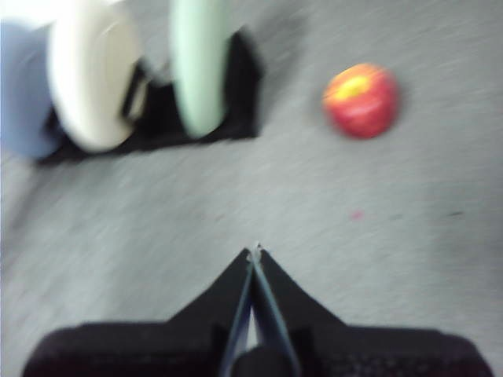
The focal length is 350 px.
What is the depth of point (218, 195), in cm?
44.2
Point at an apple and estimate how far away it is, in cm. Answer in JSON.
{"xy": [361, 100], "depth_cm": 35.5}
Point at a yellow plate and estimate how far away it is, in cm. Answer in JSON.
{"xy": [89, 78], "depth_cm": 39.1}
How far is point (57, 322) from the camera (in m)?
0.442
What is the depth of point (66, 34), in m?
0.361
